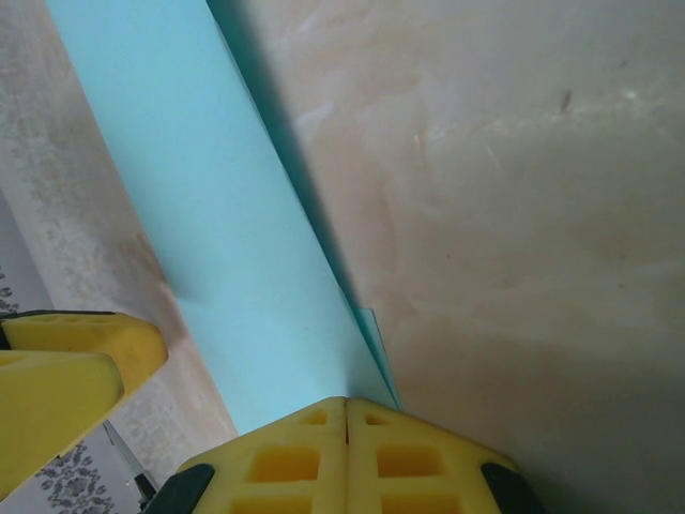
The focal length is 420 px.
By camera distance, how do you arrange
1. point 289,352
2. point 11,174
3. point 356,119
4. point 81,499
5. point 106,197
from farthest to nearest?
point 81,499 > point 11,174 > point 106,197 > point 289,352 > point 356,119

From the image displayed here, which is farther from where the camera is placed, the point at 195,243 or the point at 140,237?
the point at 140,237

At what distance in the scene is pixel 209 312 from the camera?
135 millimetres

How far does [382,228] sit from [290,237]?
2.5 cm

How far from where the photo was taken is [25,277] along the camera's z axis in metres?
0.579

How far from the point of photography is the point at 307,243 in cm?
8.2

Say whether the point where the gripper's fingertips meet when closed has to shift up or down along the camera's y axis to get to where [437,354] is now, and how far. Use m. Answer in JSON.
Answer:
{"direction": "up", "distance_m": 0.020}

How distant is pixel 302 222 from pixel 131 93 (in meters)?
0.075

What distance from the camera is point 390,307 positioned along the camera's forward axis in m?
0.072

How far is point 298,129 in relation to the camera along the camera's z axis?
7.3 cm

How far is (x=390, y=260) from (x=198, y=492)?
0.043 metres

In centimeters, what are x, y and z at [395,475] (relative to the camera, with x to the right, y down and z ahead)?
(0.9, 3.7, 7.2)

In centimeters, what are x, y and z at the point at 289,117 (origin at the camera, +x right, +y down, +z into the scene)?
(-0.9, -2.5, 7.4)

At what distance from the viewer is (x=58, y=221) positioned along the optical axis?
11.67 inches

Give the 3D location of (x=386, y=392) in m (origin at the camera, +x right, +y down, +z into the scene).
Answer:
(0.009, 0.025, 0.081)

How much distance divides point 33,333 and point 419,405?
0.157 meters

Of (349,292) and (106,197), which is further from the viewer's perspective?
(106,197)

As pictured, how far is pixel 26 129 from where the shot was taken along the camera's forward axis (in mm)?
262

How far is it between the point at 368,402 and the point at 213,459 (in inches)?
1.30

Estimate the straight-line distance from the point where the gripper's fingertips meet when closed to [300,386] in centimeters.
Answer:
1.8

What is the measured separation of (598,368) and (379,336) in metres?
0.037

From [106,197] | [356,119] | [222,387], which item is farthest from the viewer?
[106,197]

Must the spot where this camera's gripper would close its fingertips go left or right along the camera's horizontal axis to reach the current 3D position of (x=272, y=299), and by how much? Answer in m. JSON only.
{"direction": "left", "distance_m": 0.017}

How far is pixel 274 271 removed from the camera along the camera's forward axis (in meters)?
0.095

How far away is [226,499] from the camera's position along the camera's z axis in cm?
5.6

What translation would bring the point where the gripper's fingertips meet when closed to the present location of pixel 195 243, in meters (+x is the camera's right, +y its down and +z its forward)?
(-0.044, -0.041, 0.029)

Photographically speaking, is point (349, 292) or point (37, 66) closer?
point (349, 292)
